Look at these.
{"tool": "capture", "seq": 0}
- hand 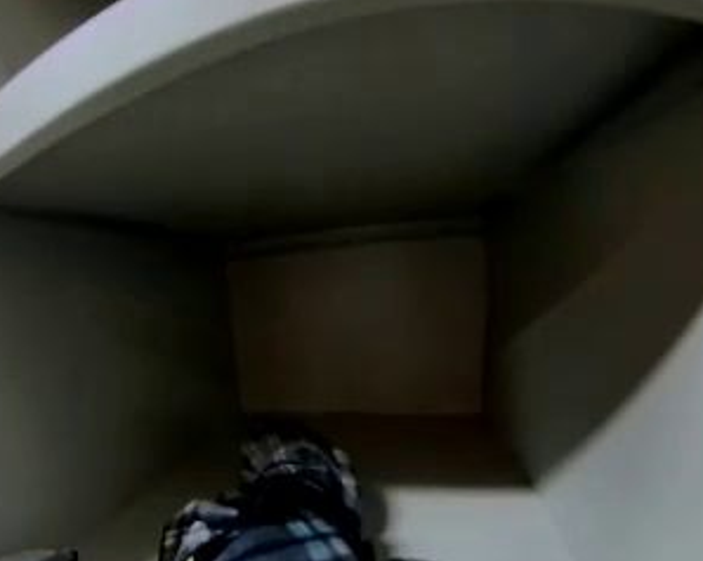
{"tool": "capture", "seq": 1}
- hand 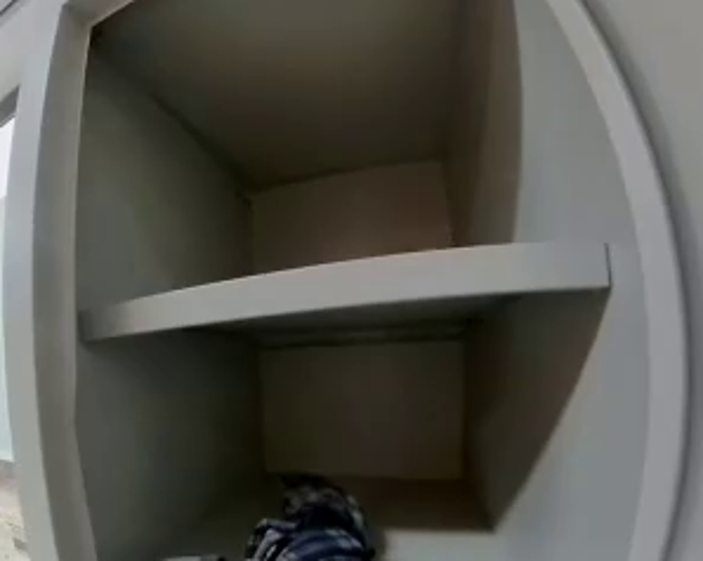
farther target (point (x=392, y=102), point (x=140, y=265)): point (x=392, y=102)
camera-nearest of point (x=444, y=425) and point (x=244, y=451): point (x=244, y=451)
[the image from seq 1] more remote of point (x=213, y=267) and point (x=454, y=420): point (x=454, y=420)
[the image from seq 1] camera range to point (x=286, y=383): 51.4 centimetres
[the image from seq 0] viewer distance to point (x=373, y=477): 26.0 centimetres
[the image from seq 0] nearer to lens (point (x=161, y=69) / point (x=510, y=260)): point (x=161, y=69)
